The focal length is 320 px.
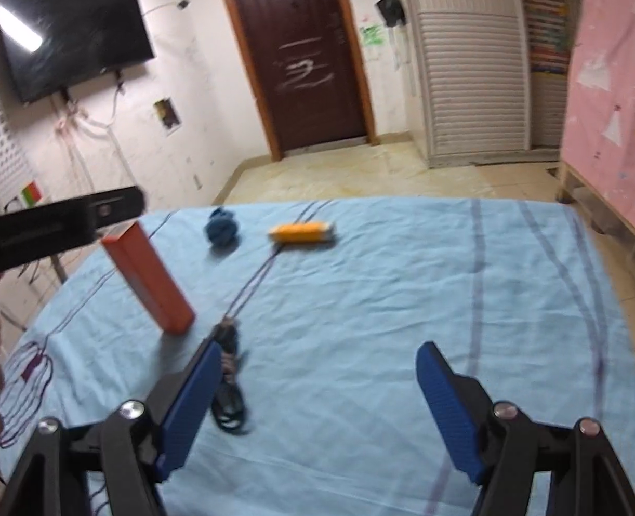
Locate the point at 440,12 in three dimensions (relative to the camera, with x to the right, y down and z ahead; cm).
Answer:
(70.3, -141.9, 133.1)

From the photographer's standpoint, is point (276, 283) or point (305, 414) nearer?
point (305, 414)

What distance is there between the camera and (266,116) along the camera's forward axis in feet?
7.96

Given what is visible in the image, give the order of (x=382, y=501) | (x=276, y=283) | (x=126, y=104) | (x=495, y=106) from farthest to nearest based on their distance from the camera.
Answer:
(x=495, y=106) > (x=126, y=104) > (x=276, y=283) > (x=382, y=501)

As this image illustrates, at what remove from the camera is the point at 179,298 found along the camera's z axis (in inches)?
8.69

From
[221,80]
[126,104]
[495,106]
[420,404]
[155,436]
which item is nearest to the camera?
[155,436]

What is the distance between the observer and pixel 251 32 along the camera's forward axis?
2.03m

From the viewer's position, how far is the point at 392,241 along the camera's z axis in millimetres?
253

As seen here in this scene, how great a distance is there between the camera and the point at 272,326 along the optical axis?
213 millimetres

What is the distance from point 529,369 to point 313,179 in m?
2.16

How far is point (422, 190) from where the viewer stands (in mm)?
1781

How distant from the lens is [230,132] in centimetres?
251.8

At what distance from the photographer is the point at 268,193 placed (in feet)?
7.25

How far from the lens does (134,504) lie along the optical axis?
4.1cm

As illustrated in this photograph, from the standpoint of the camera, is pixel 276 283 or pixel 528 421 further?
pixel 276 283

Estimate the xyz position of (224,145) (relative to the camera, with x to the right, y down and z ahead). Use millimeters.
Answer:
(-746, -909, 2401)

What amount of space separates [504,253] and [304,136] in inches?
102.07

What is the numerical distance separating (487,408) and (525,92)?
7.402ft

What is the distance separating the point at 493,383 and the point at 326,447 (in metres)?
0.10

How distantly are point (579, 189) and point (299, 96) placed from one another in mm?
2118

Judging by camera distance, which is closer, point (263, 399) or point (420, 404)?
point (420, 404)

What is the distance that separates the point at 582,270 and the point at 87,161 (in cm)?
149.1

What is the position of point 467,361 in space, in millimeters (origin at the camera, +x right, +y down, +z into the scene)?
(84, 57, 158)
